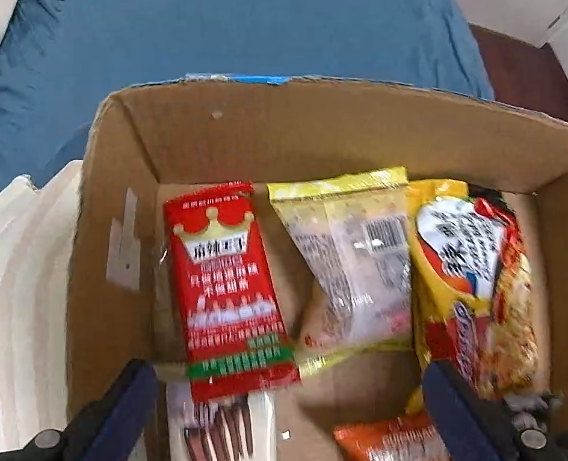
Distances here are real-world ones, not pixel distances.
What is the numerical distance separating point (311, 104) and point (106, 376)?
0.500ft

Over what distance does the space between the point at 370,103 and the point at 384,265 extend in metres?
0.091

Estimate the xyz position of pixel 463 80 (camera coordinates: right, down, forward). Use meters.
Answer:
(0.411, -0.354, 0.742)

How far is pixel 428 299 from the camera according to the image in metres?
0.211

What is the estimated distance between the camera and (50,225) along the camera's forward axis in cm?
23.8

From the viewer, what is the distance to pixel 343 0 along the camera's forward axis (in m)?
0.773

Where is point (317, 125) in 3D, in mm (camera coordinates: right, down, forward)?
(17, -53, 182)

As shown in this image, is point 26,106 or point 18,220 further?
point 26,106

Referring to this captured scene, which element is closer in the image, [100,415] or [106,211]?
[100,415]

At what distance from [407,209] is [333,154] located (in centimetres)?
5.7

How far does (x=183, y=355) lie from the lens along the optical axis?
207mm

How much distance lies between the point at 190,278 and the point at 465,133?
0.576 feet

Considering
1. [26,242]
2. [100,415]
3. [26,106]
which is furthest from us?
[26,106]

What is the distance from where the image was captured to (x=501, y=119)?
171 mm

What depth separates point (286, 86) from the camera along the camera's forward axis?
0.498ft

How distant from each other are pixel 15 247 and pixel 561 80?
2.237 m

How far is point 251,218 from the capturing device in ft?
0.729

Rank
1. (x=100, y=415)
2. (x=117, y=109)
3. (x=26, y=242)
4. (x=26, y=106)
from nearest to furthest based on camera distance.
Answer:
(x=100, y=415), (x=117, y=109), (x=26, y=242), (x=26, y=106)

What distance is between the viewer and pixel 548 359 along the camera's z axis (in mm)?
246

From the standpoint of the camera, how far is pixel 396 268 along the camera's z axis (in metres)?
0.205

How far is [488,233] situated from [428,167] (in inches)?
2.45

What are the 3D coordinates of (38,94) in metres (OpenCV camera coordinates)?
(-0.494, -0.285, 0.596)

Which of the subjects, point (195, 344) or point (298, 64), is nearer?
point (195, 344)
